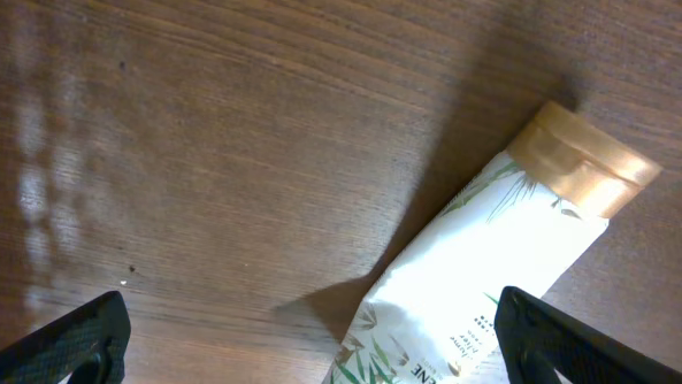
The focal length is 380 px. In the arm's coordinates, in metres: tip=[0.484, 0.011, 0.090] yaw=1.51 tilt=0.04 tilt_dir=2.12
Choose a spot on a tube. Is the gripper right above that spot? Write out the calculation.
Tube: at (533, 210)
Where the gripper would land: (306, 165)
Gap right in the image ~ 0.089 m
Gap up in the image ~ -0.003 m
Image right, in the arm's axes = (cos(yaw), sin(yaw)) = (cos(1.51), sin(1.51)) = (0.061, 0.998)
Image up, in the arm's axes = (-sin(yaw), cos(yaw)) = (-0.998, 0.061)
Move = gap right * image right + gap up * image up = 0.089 * (0.061, 0.998) + (-0.003) * (-0.998, 0.061) = (0.008, 0.089) m
Goal = tip + move = (0.484, 0.011) + (0.008, 0.089) = (0.492, 0.100) m
Length of the move = sqrt(0.008**2 + 0.089**2) = 0.089 m
Lined up (within 0.02 m)? 0.089 >= 0.02, so no
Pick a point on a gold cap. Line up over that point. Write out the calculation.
Gold cap: at (596, 171)
Where the gripper would land: (306, 165)
Gap right in the image ~ 0.104 m
Gap up in the image ~ 0.017 m
Image right, in the arm's axes = (cos(yaw), sin(yaw)) = (cos(1.51), sin(1.51)) = (0.061, 0.998)
Image up, in the arm's axes = (-sin(yaw), cos(yaw)) = (-0.998, 0.061)
Move = gap right * image right + gap up * image up = 0.104 * (0.061, 0.998) + 0.017 * (-0.998, 0.061) = (-0.011, 0.105) m
Goal = tip + move = (0.484, 0.011) + (-0.011, 0.105) = (0.473, 0.116) m
Length of the move = sqrt((-0.011)**2 + 0.105**2) = 0.106 m
Already lined up (within 0.02 m)? 0.106 >= 0.02, so no
